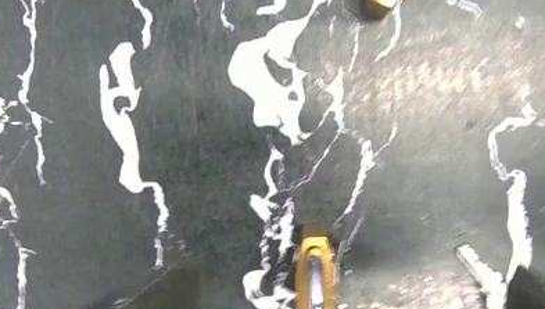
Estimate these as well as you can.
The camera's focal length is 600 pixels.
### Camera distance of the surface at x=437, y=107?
8.6in.

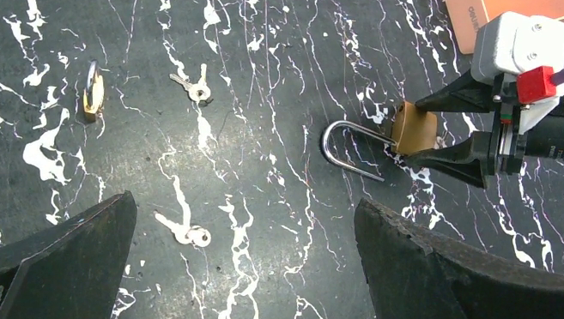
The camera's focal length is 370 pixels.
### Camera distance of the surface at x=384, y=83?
16.4in.

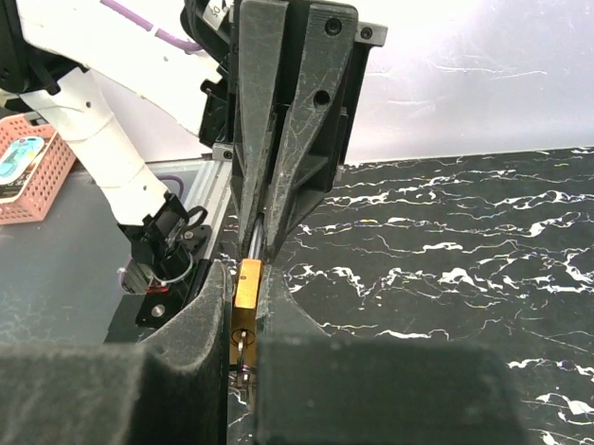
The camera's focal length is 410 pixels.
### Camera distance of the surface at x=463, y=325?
19.9in.

